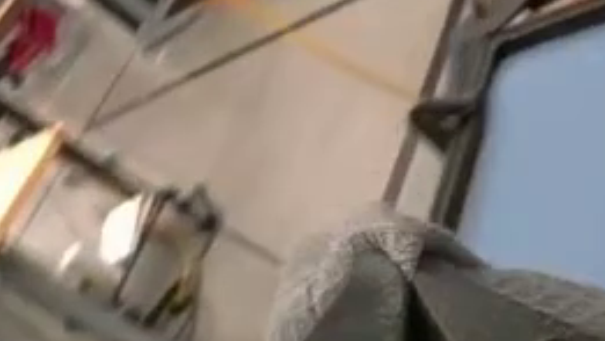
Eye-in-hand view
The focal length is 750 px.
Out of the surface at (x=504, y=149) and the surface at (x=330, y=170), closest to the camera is the surface at (x=504, y=149).
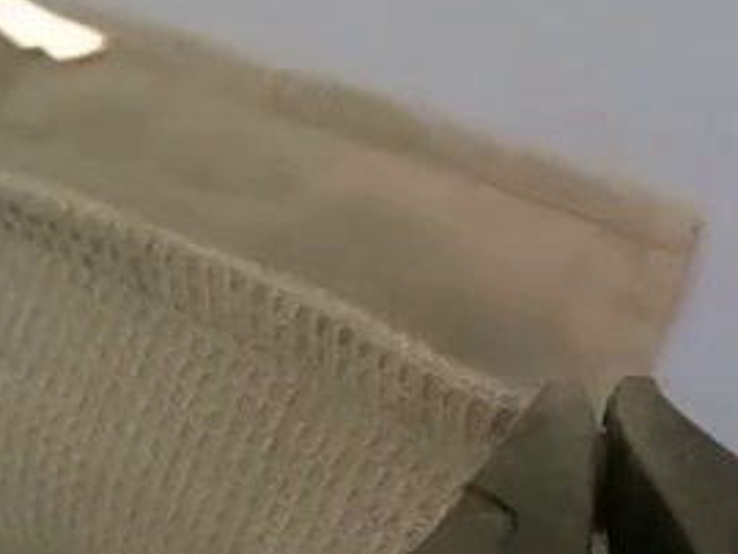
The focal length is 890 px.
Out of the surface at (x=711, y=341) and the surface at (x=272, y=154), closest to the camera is the surface at (x=711, y=341).
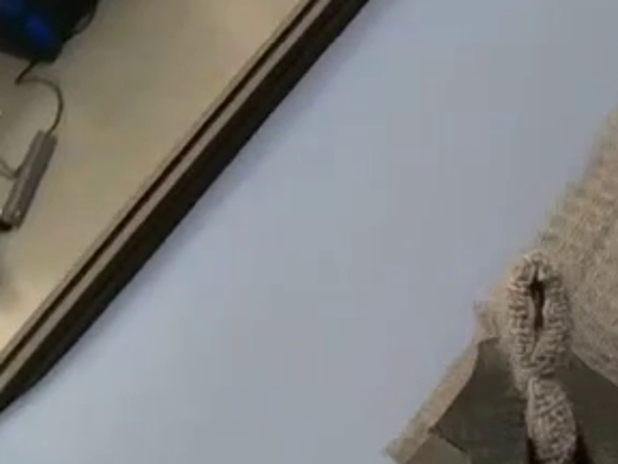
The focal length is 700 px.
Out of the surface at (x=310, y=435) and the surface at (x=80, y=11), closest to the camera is the surface at (x=310, y=435).
